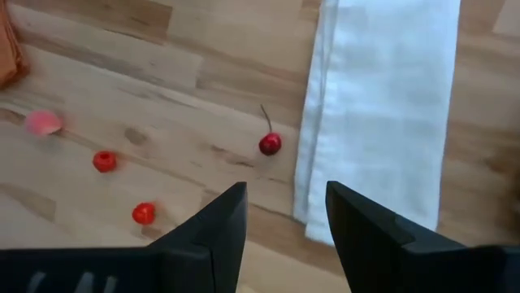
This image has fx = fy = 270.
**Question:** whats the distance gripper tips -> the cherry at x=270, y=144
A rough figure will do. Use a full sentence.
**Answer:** Measured at the fingertips, my distance to the cherry at x=270, y=144 is 15cm.

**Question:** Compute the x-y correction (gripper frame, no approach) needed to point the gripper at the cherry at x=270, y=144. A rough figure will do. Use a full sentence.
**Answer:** To line the gripper up with the cherry at x=270, y=144 in its own frame, it should move 1cm left and 3cm down.

